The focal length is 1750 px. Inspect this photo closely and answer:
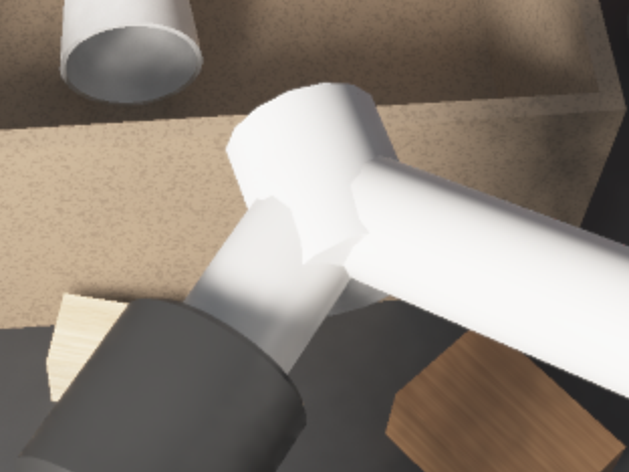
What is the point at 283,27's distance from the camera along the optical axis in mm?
1003

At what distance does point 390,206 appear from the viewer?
0.559m

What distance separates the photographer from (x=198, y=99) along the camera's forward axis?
3.195ft

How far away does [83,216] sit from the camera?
811 mm

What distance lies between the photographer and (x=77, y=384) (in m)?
0.540

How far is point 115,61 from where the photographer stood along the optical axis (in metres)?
0.975

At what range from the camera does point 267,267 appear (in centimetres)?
56.1

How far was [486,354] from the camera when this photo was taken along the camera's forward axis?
2.813 feet

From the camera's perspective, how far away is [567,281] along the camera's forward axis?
519mm
